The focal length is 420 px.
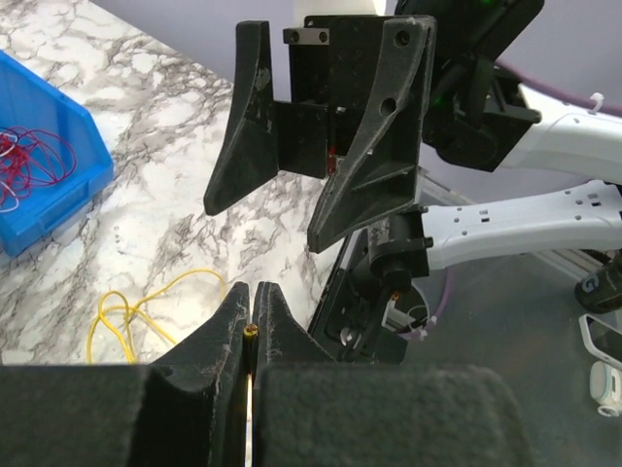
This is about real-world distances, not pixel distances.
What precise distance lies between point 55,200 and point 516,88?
1.506 feet

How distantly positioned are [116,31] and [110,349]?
56.3 cm

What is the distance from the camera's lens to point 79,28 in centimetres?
67.5

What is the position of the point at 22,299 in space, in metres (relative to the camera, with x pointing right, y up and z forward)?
(-0.306, -0.070, 0.421)

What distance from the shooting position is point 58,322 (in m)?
0.42

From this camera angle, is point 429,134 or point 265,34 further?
point 429,134

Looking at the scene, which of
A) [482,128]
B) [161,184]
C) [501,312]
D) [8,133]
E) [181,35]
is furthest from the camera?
[181,35]

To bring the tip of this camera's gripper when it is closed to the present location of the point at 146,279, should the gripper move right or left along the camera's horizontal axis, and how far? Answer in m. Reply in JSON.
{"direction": "left", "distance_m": 0.178}

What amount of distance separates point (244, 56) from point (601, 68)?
0.55 meters

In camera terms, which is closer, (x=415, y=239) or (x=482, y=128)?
(x=482, y=128)

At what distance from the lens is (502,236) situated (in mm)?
467

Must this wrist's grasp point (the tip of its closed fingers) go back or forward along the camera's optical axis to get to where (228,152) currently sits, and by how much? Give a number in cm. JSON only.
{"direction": "forward", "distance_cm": 10.3}

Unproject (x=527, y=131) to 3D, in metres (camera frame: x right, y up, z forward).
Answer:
(0.167, 0.079, 0.339)

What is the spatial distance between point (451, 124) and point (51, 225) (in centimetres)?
42.1

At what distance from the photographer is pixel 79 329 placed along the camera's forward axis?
0.43m

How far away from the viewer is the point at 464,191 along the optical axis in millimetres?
812

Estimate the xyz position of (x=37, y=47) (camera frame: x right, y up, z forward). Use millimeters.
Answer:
(-424, 289, 618)

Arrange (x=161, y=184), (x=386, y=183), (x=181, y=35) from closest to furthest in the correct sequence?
(x=386, y=183) < (x=161, y=184) < (x=181, y=35)

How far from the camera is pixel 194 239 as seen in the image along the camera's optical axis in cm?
54.5

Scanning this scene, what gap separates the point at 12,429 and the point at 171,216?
54.8 centimetres

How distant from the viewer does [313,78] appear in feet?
0.90

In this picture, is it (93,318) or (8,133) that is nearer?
(93,318)

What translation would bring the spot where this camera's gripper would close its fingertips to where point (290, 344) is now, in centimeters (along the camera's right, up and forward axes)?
(1.5, -0.3, -6.0)

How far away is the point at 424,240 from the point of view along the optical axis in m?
0.48

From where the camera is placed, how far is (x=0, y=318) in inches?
15.85

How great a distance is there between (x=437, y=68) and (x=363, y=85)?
0.317 feet

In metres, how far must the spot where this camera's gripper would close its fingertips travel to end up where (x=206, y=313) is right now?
0.37
